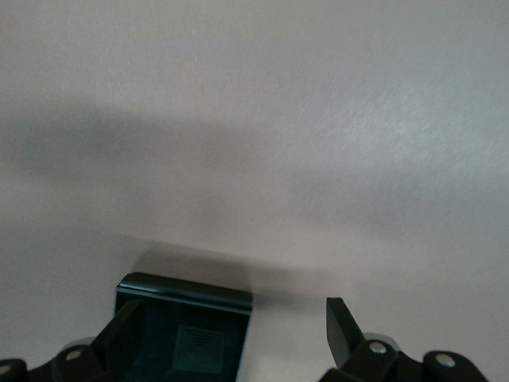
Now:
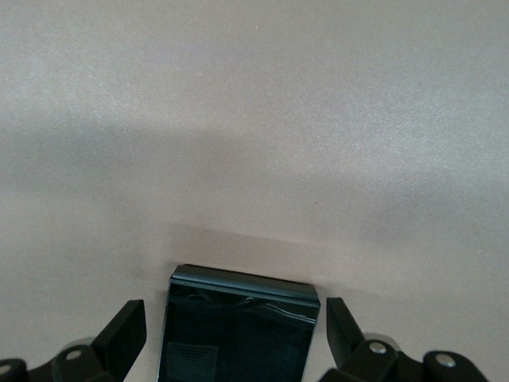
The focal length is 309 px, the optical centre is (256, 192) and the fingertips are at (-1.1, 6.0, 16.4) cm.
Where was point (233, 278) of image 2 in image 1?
[178, 286]
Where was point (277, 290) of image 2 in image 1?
[214, 297]
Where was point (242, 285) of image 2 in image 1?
[183, 292]
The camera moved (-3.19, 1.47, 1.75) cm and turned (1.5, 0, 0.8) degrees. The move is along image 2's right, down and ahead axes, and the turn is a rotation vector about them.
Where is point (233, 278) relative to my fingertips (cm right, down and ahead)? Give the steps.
Match in image 1: (178, 286)
Lens distortion: small
Without the rotation = (178, 286) rotated by (-1.5, 0, -0.8) degrees = (179, 296)
Shift in x = 179 - 233 = -54 px
Pixels from centre = 179 - 256 = -77 px
Depth = (focal length * move right - pixels from centre * move ahead) / shift = (309 * (-3.19) - (-77) * 1.75) / (-54) = (-985.71 - (-134.75)) / (-54) = -850.96 / (-54) = 15.8 cm
Right of the camera = (x - centre x) * depth / focal length = (233 - 256) * 15.8 / 309 = -1.2 cm
Down from the camera = (y - centre y) * depth / focal length = (278 - 192) * 15.8 / 309 = 4.4 cm
From the fingertips = (right, down, depth) - fingertips = (-1.2, 4.4, 15.8) - (-1.1, 6.0, 16.4) = (-0.1, -1.6, -0.6) cm
If I closed now, would that point be between the fingertips? maybe
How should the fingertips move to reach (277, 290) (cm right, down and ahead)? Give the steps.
Match in image 1: (214, 297)
Lens distortion: small
Without the rotation = (214, 297) rotated by (-1.5, 0, -0.8) degrees = (215, 307)
Shift in x = 215 - 277 = -62 px
Pixels from centre = 215 - 256 = -41 px
Depth = (focal length * move right - pixels from centre * move ahead) / shift = (309 * (-3.19) - (-41) * 1.75) / (-62) = (-985.71 - (-71.75)) / (-62) = -913.96 / (-62) = 14.7 cm
Right of the camera = (x - centre x) * depth / focal length = (277 - 256) * 14.7 / 309 = 1.0 cm
Down from the camera = (y - centre y) * depth / focal length = (290 - 192) * 14.7 / 309 = 4.7 cm
From the fingertips = (right, down, depth) - fingertips = (1.0, 4.7, 14.7) - (-1.1, 6.0, 16.4) = (2.1, -1.3, -1.7) cm
If I closed now, would that point be between the fingertips? maybe
